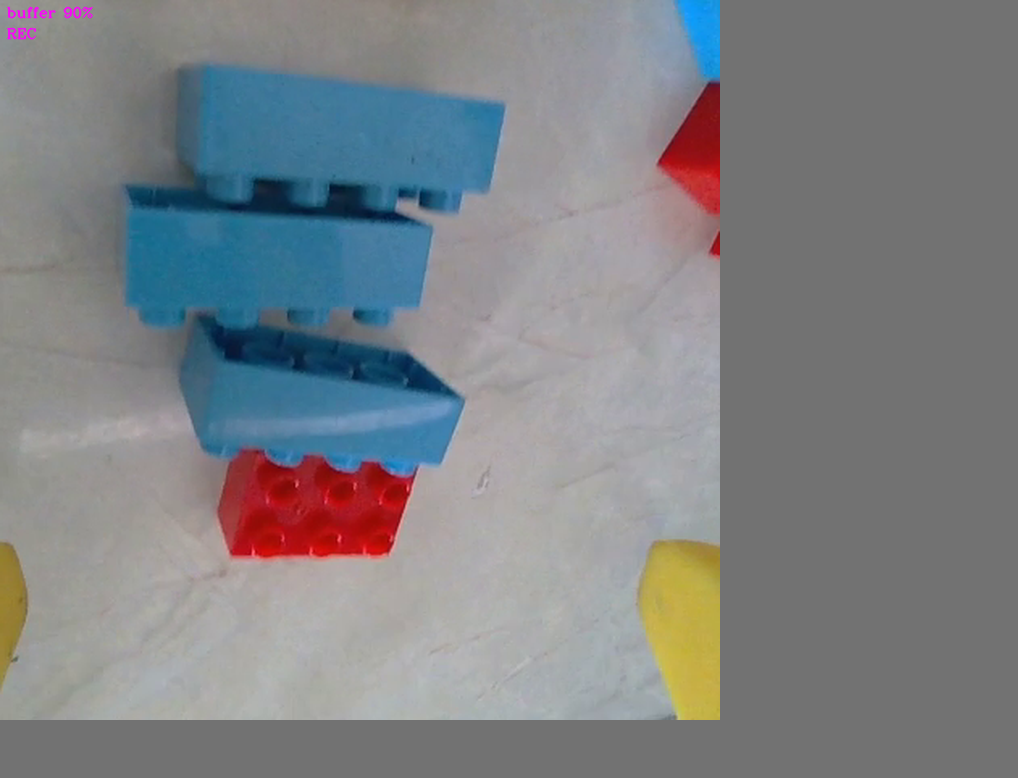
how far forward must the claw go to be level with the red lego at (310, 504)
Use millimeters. 61
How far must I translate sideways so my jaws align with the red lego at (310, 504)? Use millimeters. left by 5
